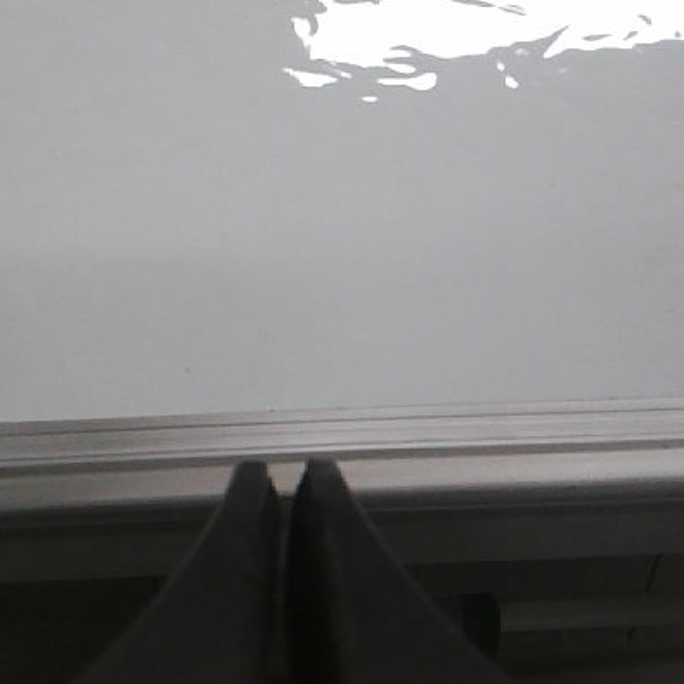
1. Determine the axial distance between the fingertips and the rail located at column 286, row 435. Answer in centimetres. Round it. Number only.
6
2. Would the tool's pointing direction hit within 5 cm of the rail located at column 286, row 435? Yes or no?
Yes.
